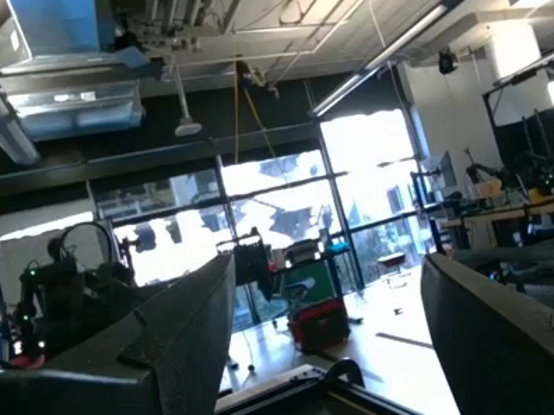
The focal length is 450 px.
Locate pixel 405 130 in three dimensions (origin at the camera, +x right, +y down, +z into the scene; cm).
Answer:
(166.1, -99.7, 581.9)

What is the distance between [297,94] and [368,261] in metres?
2.255

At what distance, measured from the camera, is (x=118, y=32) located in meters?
3.675

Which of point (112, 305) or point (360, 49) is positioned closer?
point (112, 305)

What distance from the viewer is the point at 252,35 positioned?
14.610 ft

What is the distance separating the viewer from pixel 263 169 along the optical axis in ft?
17.906

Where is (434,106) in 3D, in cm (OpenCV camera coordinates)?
(193.7, -123.8, 549.3)

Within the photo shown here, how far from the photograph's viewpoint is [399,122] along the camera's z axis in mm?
5833

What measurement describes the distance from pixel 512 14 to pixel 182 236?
4631 millimetres

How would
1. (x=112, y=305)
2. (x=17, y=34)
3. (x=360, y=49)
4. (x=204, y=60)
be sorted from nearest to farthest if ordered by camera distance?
1. (x=112, y=305)
2. (x=17, y=34)
3. (x=204, y=60)
4. (x=360, y=49)

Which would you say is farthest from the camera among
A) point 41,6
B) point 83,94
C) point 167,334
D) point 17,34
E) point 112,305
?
point 83,94

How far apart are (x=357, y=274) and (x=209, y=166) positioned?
2.154 m

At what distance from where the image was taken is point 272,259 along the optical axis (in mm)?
4726

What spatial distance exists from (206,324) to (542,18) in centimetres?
659.1

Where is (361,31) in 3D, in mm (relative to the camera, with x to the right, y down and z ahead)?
(914, -1897, 4835)

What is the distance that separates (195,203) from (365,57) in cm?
273.1

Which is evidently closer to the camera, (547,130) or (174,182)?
(547,130)

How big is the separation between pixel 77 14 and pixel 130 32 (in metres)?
0.614

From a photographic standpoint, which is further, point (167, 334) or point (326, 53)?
point (326, 53)

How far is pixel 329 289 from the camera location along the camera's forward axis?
4.874 metres

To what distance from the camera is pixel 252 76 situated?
5148 millimetres

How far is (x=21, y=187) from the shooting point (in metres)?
4.830

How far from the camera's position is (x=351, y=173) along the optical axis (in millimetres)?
5610
